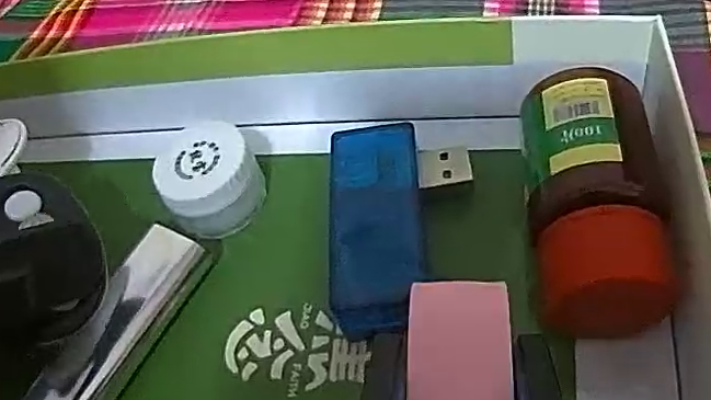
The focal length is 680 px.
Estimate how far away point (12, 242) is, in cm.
12.2
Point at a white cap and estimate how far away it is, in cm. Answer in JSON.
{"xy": [210, 185], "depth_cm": 15.9}
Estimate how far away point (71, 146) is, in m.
0.20
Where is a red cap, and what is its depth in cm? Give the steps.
Pixel: (606, 264)
Edge pixels: (539, 277), (674, 265)
Size in the image = sqrt((674 - 539)**2 + (277 - 265)**2) = 136 px
Actual size ~ 2.7 cm
Depth = focal length * actual size / size in the image = 680 * 2.7 / 136 = 13.5 cm
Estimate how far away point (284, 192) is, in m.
0.18
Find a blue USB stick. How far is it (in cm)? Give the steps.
Pixel: (375, 175)
Edge pixels: (330, 230), (423, 230)
Size in the image = 423 - 330 = 93 px
Actual size ~ 2.2 cm
Depth = focal length * actual size / size in the image = 680 * 2.2 / 93 = 16.1 cm
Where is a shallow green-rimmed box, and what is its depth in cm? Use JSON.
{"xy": [101, 111], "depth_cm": 19.4}
